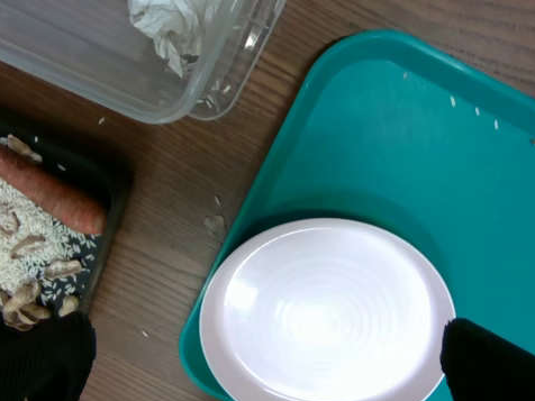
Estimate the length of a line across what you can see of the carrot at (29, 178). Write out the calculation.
True size: about 2.1 cm
Opposite edges: (21, 191), (38, 166)
Size in pixels = sqrt((38 - 21)^2 + (191 - 166)^2) = 30 px
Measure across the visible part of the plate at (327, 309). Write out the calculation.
True size: about 19.0 cm
Opposite edges: (201, 311), (454, 311)
Size in pixels = 454 - 201 = 253 px
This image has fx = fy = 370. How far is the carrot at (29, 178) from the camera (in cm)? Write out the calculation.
Distance from the camera = focal length * true size / size in pixels = 370 * 2.1 / 30 = 25.9 cm
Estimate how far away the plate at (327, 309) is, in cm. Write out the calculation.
Distance from the camera = focal length * true size / size in pixels = 370 * 19.0 / 253 = 27.8 cm
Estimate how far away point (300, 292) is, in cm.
28.4
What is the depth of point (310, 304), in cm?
28.6
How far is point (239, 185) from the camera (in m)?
0.267
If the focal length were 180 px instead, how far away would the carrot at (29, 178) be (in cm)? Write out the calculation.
Distance from the camera = focal length * true size / size in pixels = 180 * 2.1 / 30 = 12.6 cm
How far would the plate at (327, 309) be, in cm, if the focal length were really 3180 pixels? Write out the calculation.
Distance from the camera = focal length * true size / size in pixels = 3180 * 19.0 / 253 = 238.8 cm
